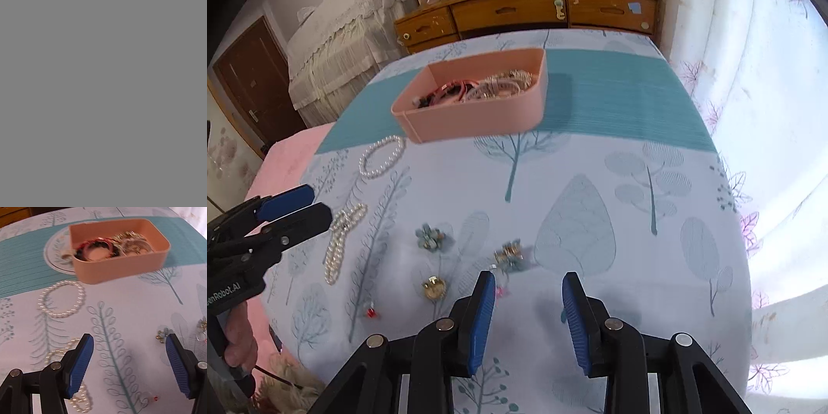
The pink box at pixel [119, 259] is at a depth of 8.4 in.
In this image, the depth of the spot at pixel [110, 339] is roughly 7.9 in.
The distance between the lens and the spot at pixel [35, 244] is 12.6 in.
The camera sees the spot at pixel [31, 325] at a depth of 8.4 in.
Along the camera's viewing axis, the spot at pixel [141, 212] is 15.6 in out.
